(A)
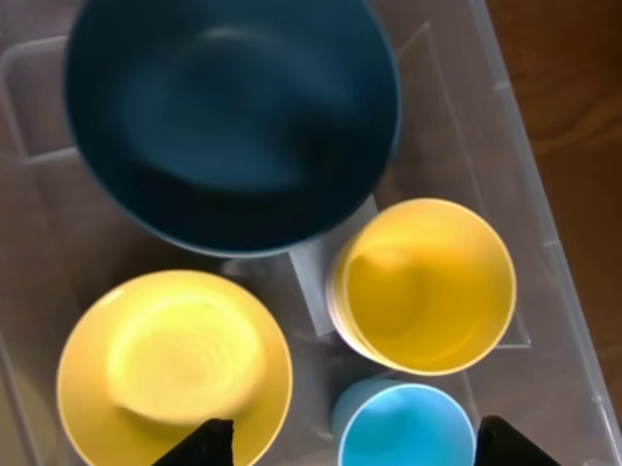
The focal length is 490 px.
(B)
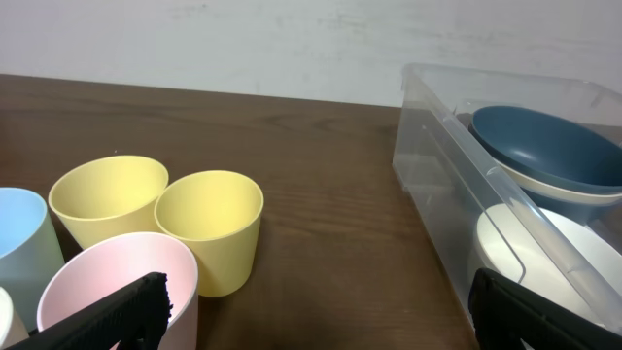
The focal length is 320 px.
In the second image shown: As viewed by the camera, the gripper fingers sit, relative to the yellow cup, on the right.
